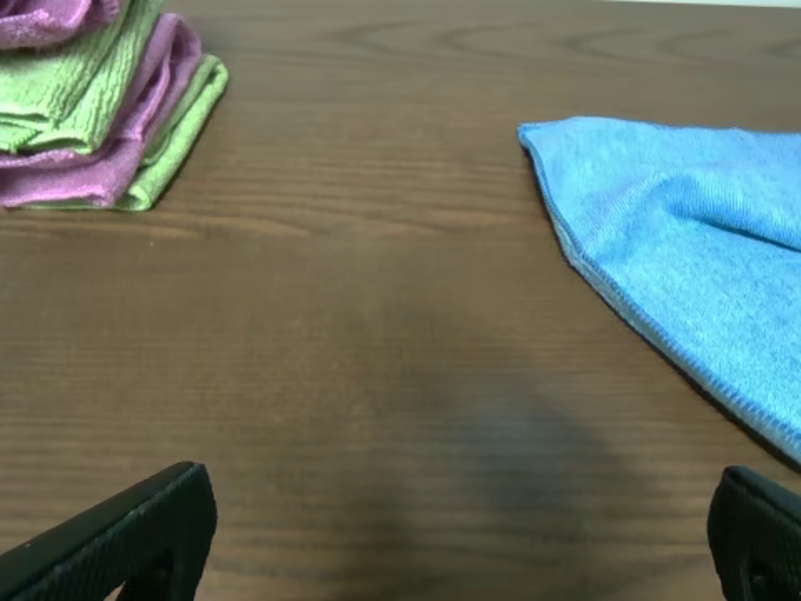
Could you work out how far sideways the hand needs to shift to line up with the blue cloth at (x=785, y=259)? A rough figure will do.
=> right by 0.19m
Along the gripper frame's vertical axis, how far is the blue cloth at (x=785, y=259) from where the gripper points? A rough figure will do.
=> down by 0.04m
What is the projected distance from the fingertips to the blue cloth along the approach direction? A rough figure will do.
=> approximately 0.21m
